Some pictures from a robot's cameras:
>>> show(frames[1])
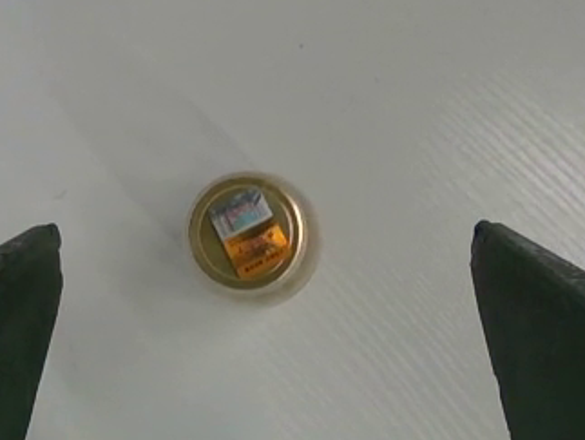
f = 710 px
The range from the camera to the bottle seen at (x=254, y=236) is 0.224 m.
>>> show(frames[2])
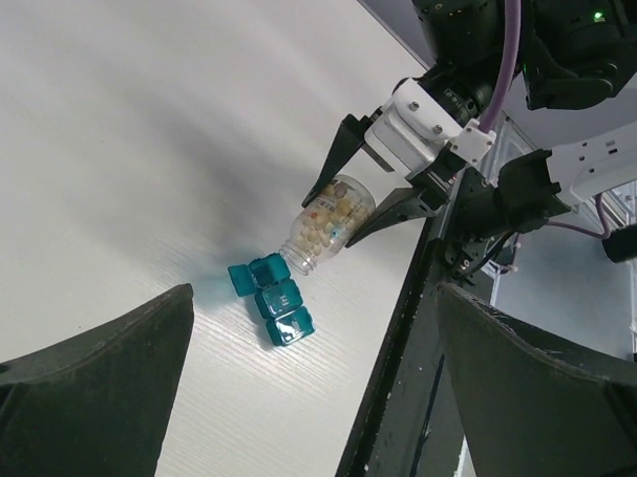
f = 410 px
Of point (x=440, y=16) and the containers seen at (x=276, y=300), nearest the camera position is point (x=440, y=16).
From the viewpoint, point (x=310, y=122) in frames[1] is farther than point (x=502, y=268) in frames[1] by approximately 0.194 m.
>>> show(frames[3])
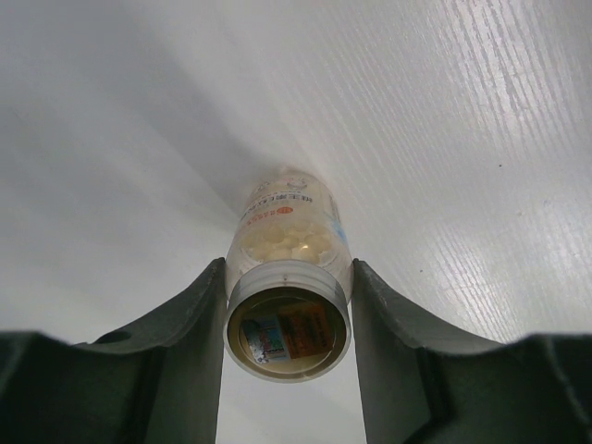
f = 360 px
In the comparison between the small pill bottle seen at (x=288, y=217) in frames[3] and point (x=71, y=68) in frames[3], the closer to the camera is the small pill bottle seen at (x=288, y=217) in frames[3].
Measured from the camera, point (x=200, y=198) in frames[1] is 0.227 m away.
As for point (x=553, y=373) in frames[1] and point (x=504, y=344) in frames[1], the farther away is point (x=504, y=344) in frames[1].
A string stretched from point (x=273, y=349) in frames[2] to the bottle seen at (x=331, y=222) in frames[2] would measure 0.140 m.
